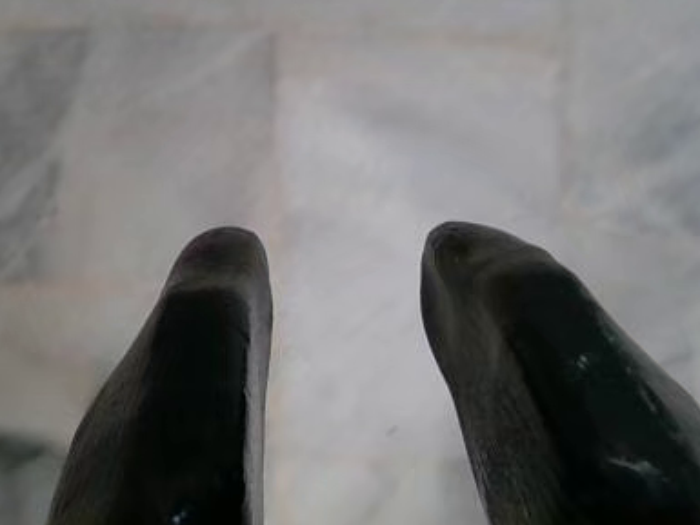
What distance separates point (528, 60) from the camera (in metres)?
0.77

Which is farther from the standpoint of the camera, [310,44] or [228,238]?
[310,44]

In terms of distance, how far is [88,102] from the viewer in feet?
2.30

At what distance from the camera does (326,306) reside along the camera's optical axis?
27.57 inches

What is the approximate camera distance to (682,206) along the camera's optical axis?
77.0 centimetres

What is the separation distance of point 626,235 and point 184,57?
18.65 inches

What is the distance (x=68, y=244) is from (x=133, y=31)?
22.9cm

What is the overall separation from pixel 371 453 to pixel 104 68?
0.46 metres

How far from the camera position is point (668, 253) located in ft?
2.49

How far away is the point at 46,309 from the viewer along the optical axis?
0.67m

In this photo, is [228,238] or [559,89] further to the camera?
[559,89]

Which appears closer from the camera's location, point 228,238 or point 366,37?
point 228,238

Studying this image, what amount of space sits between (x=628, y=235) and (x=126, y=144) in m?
0.50

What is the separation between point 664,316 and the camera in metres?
0.75

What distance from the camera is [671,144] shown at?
2.570 feet

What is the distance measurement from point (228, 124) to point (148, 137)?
0.262 feet

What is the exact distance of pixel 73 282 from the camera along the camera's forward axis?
26.68 inches

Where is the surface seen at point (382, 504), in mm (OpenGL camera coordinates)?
(27, -216, -686)

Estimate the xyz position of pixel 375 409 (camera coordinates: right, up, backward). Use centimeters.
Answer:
(2.1, -13.4, -69.3)

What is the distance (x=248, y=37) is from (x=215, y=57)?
4.0 centimetres

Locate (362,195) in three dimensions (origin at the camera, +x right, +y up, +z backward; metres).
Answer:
(0.011, 0.066, -0.718)
